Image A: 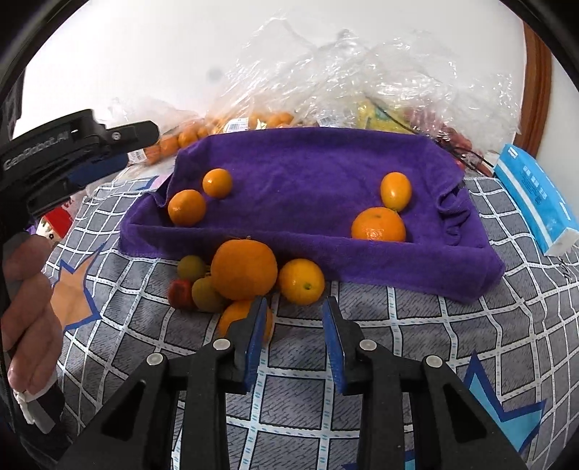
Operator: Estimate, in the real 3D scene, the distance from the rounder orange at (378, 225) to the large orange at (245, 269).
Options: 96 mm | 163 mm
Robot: 96 mm
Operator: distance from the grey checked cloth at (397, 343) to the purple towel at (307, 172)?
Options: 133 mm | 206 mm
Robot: 206 mm
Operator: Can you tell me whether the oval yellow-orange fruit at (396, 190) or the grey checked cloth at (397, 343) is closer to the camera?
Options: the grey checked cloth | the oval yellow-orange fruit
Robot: the grey checked cloth
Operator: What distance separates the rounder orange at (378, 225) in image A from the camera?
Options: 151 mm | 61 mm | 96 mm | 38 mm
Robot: 151 mm
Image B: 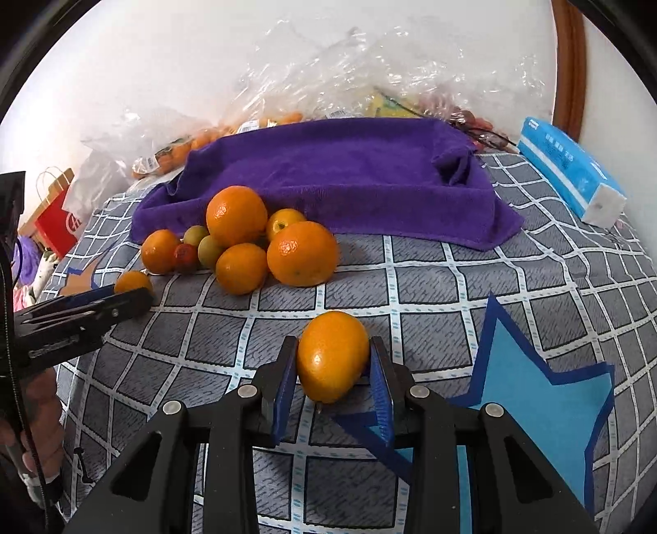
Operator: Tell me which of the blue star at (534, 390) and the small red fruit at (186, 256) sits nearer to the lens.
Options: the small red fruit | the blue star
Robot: the blue star
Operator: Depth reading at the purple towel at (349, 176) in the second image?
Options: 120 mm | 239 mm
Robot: 239 mm
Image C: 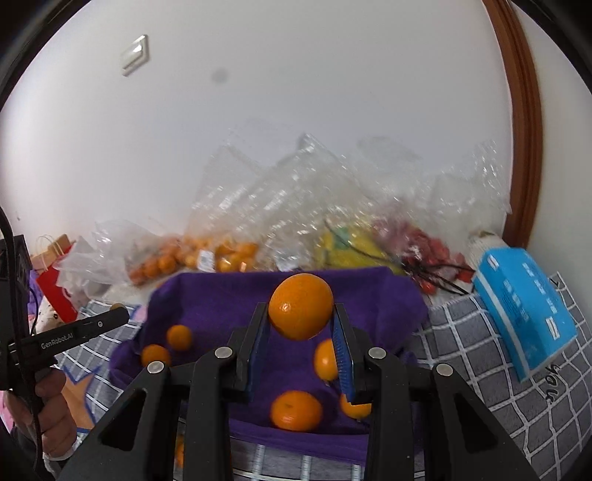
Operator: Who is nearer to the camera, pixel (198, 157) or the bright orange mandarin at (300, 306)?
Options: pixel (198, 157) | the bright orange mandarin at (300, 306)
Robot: the bright orange mandarin at (300, 306)
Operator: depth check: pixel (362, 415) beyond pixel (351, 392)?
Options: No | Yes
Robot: Yes
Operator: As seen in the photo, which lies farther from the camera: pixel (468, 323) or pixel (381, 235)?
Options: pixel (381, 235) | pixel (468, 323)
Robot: pixel (381, 235)
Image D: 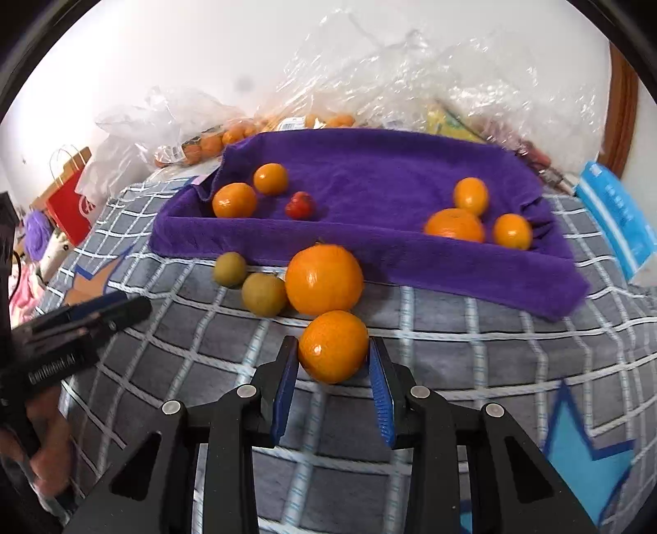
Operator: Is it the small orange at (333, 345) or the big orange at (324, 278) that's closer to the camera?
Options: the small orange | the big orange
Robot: the small orange
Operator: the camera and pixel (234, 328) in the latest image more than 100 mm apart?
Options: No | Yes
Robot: Yes
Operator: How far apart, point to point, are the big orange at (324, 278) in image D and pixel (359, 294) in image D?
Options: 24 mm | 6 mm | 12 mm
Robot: 24 mm
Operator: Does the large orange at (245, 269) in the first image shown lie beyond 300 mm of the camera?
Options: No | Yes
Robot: No
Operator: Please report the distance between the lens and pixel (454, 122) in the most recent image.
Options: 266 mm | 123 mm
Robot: 266 mm
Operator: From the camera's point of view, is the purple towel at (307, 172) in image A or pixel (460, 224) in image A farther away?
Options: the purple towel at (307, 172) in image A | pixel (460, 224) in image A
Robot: the purple towel at (307, 172) in image A
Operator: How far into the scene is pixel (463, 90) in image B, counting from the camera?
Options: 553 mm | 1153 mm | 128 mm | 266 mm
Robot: 266 mm
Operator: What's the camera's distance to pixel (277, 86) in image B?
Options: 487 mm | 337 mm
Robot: 337 mm
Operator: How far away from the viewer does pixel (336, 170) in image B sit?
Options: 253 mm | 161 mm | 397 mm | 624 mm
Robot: 253 mm
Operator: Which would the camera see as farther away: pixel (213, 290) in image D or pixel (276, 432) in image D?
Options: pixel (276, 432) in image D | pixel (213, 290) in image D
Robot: pixel (213, 290) in image D
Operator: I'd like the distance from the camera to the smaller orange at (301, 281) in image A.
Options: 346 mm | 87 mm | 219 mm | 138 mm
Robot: 138 mm
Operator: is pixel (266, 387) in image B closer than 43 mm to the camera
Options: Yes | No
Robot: No
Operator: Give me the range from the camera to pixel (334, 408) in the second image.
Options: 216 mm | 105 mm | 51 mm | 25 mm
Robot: 105 mm
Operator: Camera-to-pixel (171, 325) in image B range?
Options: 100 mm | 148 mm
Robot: 148 mm
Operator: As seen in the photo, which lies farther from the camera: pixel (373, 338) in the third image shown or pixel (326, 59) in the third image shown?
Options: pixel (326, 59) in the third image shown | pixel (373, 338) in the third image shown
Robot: pixel (326, 59) in the third image shown
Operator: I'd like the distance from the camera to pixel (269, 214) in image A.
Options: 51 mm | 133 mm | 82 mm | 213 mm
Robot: 213 mm
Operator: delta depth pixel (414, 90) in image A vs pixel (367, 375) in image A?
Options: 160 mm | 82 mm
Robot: 160 mm
